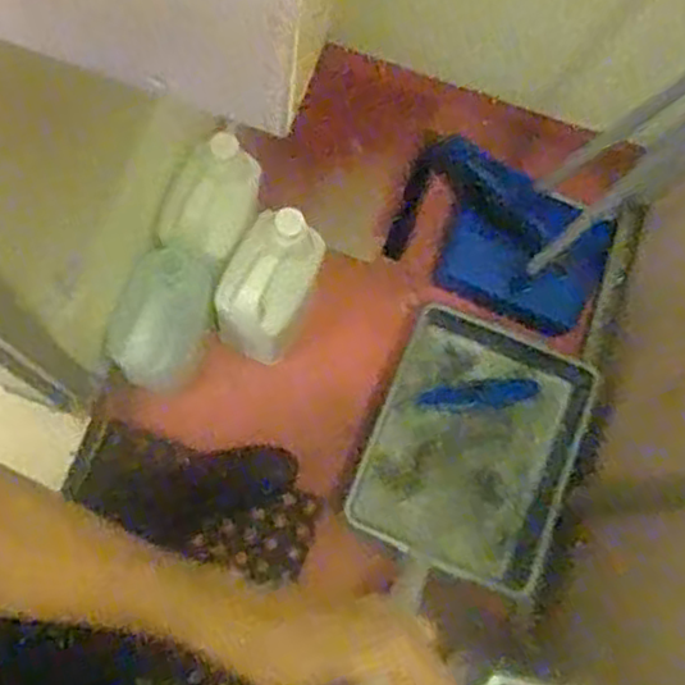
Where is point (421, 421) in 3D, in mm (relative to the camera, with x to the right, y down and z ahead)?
(138, 138, 1558)

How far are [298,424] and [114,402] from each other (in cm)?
32.8

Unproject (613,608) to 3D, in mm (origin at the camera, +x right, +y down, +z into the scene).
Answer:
(392, 386, 1335)

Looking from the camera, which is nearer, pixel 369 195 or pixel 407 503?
pixel 407 503

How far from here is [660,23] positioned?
136.4 cm

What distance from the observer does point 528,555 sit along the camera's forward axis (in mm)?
1451

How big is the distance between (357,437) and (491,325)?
307mm

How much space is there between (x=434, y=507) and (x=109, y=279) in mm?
675

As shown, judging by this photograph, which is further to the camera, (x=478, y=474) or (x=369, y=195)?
(x=369, y=195)

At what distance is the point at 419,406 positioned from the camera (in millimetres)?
1565

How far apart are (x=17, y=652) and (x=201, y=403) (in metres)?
1.13

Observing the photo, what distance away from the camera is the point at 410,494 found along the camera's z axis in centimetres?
151.9

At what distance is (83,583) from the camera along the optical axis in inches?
19.27

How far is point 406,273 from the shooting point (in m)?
1.64

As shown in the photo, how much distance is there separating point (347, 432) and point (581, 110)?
0.69 m

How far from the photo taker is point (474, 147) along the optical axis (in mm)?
1614

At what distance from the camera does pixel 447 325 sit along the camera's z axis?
158.0 centimetres

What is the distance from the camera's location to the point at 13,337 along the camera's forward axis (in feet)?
3.48

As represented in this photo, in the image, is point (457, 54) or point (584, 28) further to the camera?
point (457, 54)

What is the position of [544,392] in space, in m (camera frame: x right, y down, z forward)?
(0.343, 0.083, 1.530)

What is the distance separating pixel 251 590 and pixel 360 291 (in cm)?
57.2
